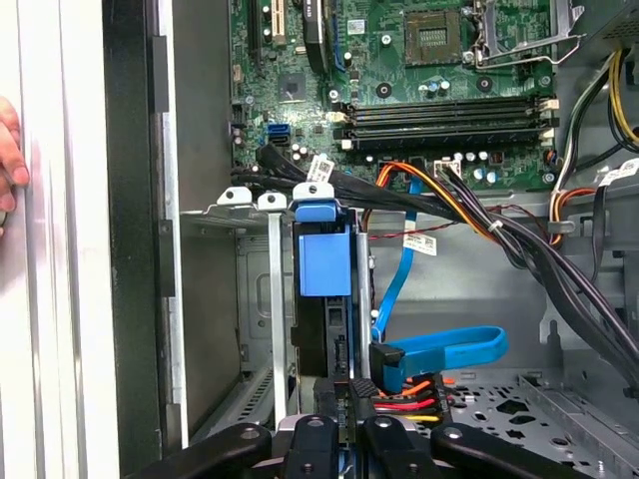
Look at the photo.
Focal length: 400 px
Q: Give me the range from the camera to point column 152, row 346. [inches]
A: 6.2 inches
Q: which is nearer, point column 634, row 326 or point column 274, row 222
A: Point column 274, row 222
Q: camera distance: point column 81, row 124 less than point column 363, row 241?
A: No
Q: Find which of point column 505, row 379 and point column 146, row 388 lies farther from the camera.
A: Point column 505, row 379
